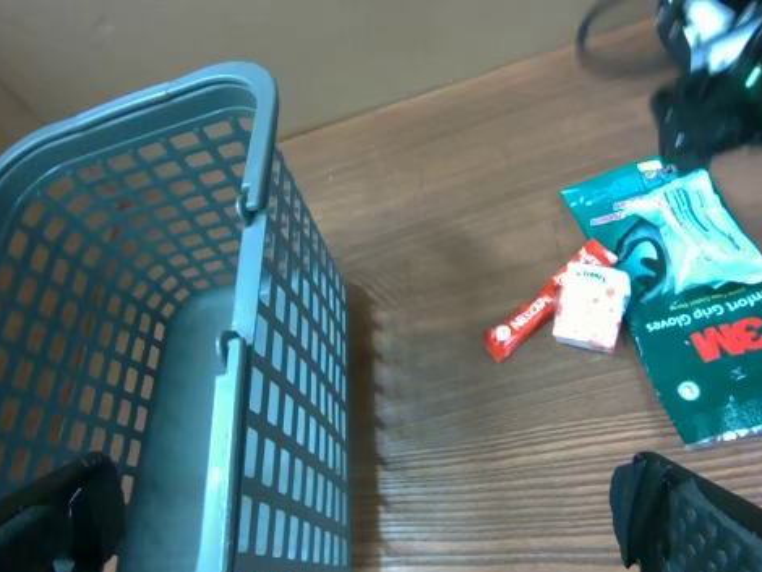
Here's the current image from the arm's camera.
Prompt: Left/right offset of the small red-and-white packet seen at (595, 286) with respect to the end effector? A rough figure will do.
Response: right by 8 inches

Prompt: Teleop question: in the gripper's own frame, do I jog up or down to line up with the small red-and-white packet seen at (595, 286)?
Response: down

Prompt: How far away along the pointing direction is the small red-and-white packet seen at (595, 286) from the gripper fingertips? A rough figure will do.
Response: 14 inches

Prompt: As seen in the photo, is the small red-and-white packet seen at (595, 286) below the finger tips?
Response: no

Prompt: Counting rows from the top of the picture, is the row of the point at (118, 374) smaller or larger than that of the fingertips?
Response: smaller

